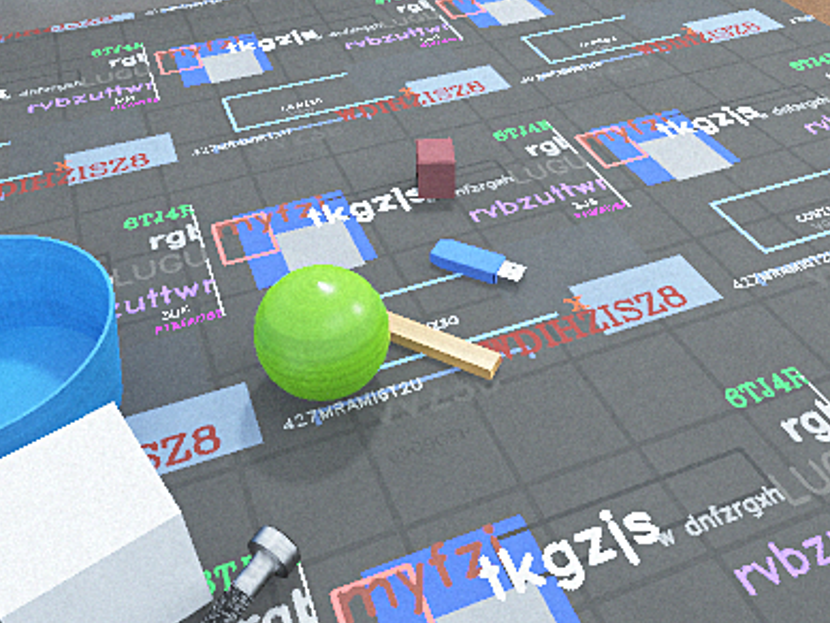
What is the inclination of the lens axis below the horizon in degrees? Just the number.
44
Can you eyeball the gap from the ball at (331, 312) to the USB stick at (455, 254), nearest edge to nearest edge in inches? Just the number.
2.6
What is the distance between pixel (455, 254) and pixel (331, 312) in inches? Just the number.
4.5
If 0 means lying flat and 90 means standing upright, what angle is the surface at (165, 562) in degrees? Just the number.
90
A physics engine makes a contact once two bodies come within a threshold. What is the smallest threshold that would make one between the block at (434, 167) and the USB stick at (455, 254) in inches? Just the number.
1.8
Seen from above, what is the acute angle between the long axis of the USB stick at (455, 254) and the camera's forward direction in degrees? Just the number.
62
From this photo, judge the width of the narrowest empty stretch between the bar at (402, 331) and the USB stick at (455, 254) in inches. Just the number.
1.8
